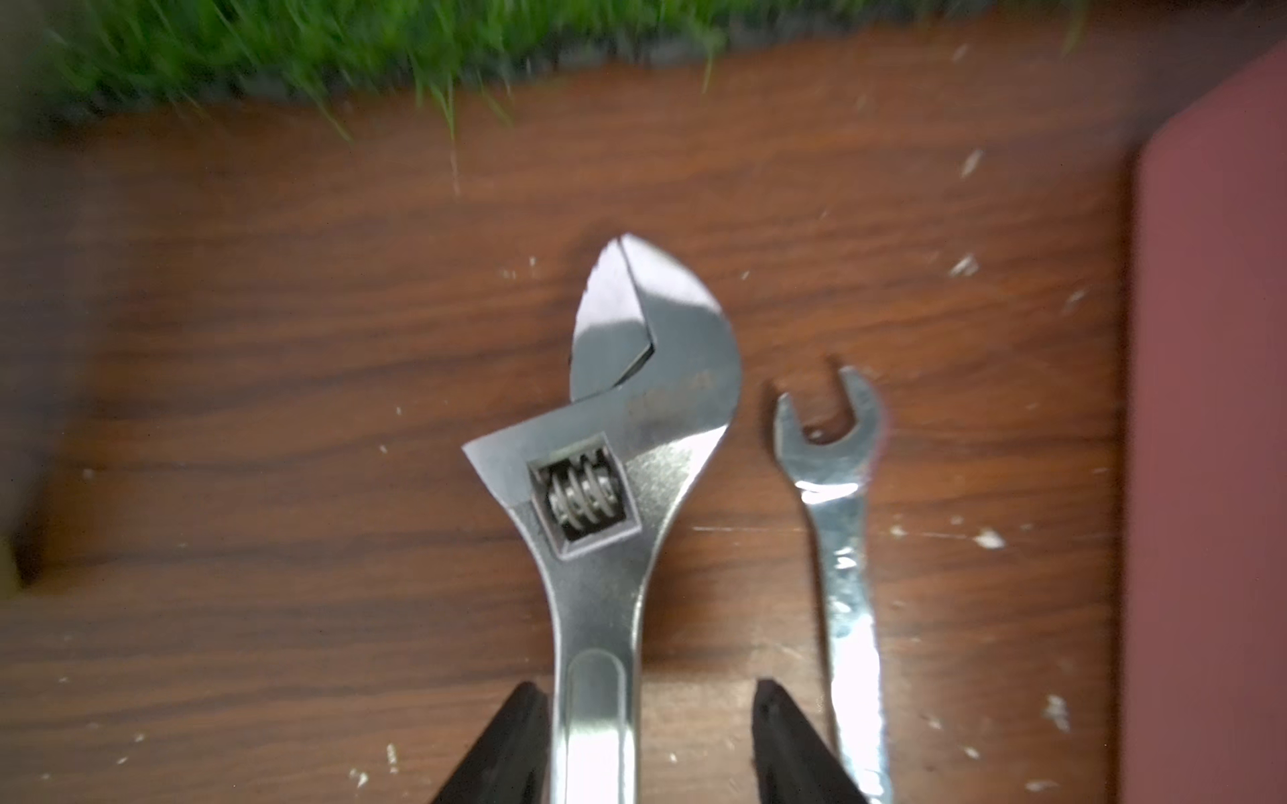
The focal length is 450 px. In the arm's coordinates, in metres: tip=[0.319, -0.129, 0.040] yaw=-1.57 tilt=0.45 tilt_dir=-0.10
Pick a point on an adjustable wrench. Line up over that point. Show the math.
Adjustable wrench: pixel (626, 432)
Where the gripper would land: (641, 642)
Error right in the image ≈ -0.004 m
Error up in the image ≈ 0.049 m
Image right, in the arm's axes = (cos(yaw), sin(yaw)) = (cos(-1.57), sin(-1.57)) = (0.001, -1.000)
Image up, in the arm's axes = (-sin(yaw), cos(yaw)) = (1.000, 0.001)
Move = error right × image right + error up × image up = -0.004 × (0.001, -1.000) + 0.049 × (1.000, 0.001) = (0.049, 0.004) m
New position = tip + move = (0.319, -0.129) + (0.049, 0.004) = (0.368, -0.125) m
Distance to move = √(0.049² + 0.004²) = 0.049 m
Lined up already (within 0.02 m)? 0.049 ≥ 0.02, so no
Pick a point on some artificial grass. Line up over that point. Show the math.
Artificial grass: pixel (277, 49)
Where the gripper would land: (641, 642)
Error right in the image ≈ -0.084 m
Error up in the image ≈ 0.133 m
Image right, in the arm's axes = (cos(yaw), sin(yaw)) = (cos(-1.57), sin(-1.57)) = (0.001, -1.000)
Image up, in the arm's axes = (-sin(yaw), cos(yaw)) = (1.000, 0.001)
Move = error right × image right + error up × image up = -0.084 × (0.001, -1.000) + 0.133 × (1.000, 0.001) = (0.133, 0.084) m
New position = tip + move = (0.319, -0.129) + (0.133, 0.084) = (0.452, -0.045) m
Distance to move = √(0.133² + 0.084²) = 0.157 m
Lined up already (within 0.02 m)? 0.157 ≥ 0.02, so no
